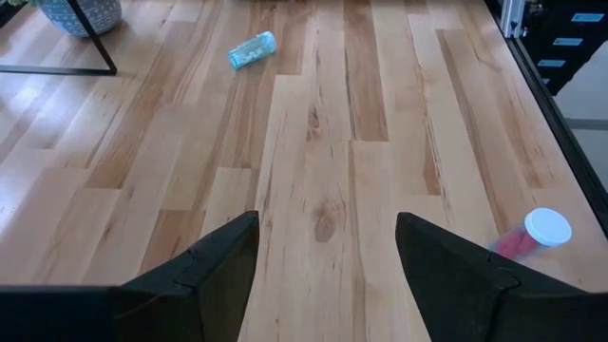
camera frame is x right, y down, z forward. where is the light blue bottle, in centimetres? (-6.2, -16.5, 39.9)
